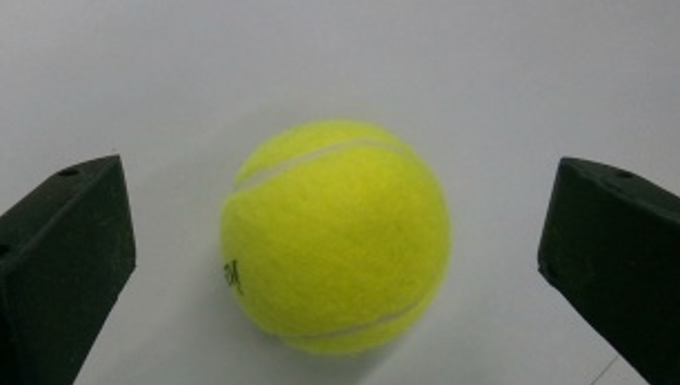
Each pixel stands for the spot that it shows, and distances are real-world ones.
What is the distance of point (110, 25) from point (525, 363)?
0.203 m

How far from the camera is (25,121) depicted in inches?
6.56

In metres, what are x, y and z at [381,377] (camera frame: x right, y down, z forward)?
(0.014, 0.062, 0.159)

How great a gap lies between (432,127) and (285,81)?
0.204ft

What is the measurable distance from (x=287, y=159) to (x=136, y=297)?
7.5 centimetres

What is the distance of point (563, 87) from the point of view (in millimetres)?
225

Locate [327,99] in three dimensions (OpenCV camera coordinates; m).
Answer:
(-0.005, -0.037, 0.196)

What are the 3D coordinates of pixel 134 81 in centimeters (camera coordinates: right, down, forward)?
(-7.8, -4.2, 18.1)

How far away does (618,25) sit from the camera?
0.248m

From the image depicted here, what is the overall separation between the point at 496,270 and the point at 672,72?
5.70 inches

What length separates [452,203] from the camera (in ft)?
0.625

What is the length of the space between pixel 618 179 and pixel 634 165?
151mm

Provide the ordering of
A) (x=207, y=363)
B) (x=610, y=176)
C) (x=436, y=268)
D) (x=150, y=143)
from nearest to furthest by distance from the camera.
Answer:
1. (x=610, y=176)
2. (x=436, y=268)
3. (x=207, y=363)
4. (x=150, y=143)

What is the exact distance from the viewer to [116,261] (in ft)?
0.286

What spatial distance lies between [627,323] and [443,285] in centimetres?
9.8

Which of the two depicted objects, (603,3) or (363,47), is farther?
(603,3)

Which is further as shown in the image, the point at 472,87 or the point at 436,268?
the point at 472,87

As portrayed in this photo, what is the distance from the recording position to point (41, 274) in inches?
2.58

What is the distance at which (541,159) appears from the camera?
0.681 ft

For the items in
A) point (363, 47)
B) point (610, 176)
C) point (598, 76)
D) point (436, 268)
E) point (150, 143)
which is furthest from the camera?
point (598, 76)

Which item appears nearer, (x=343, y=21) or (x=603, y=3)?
(x=343, y=21)

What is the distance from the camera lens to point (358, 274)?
0.111 metres

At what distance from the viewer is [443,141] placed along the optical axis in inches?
7.88
